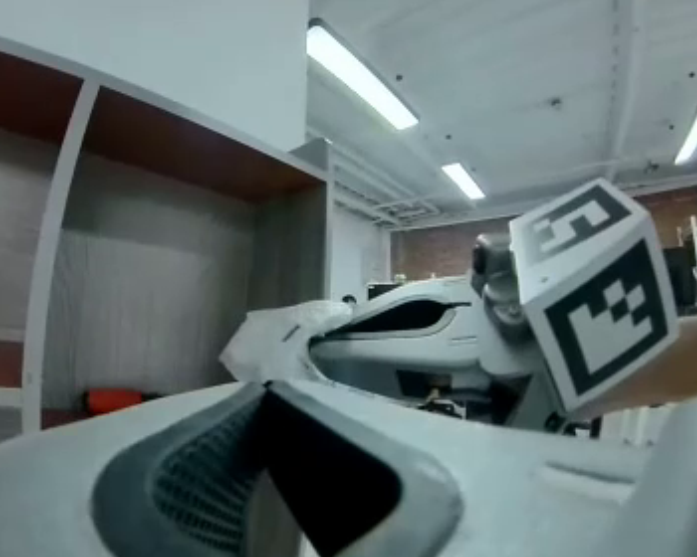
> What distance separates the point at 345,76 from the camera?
5.2 feet.
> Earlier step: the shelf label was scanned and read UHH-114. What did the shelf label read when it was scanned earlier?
It read UHH-114.
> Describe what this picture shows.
A close-up view past pale robot parts shows a white cube with black square markers, an open shelf unit on the left, and a ceiling with bright strip lights.
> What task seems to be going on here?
A robot seems to be handling a crinkled whitish item near a shelf.
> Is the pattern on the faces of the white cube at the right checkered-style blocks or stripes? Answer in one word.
Blocks
